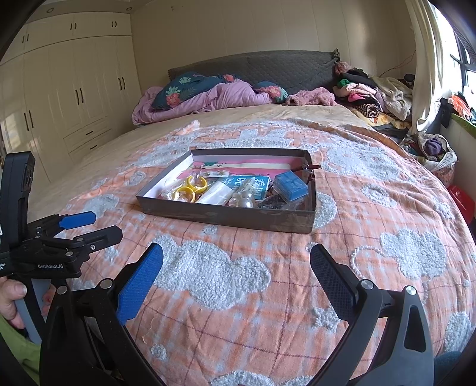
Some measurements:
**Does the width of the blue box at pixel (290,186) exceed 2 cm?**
Yep.

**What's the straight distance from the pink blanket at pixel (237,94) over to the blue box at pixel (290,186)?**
143.9 cm.

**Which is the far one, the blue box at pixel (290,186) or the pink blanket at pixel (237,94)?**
The pink blanket.

